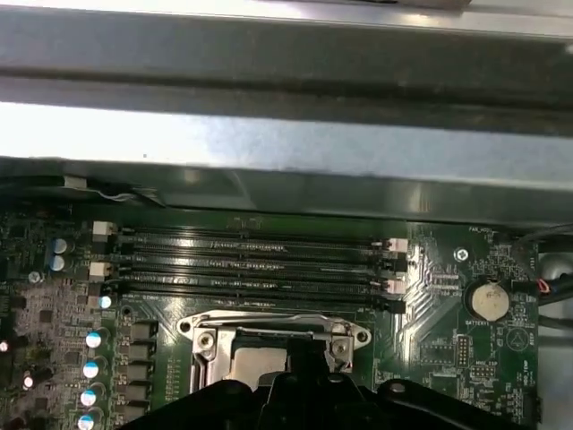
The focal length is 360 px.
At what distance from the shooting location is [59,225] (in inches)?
7.50

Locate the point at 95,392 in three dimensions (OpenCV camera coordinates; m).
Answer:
(-0.098, 0.090, 0.181)

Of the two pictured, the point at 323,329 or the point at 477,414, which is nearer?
the point at 477,414

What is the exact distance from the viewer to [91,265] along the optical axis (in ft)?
0.561

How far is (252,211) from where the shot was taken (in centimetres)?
18.9

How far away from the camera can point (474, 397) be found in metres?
0.187

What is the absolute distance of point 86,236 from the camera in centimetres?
19.0

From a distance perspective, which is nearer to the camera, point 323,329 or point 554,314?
point 323,329

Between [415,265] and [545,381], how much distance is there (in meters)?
0.105

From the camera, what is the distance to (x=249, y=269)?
0.620ft

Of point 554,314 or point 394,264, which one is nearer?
point 394,264

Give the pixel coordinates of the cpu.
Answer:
[260, 365]

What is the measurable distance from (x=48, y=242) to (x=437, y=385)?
0.729ft

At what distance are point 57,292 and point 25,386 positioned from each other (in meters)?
0.049

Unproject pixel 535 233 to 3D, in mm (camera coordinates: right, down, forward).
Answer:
(136, 8, 190)

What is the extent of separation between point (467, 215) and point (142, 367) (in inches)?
7.09

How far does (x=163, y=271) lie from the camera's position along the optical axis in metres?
0.188

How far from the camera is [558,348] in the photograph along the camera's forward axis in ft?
0.669
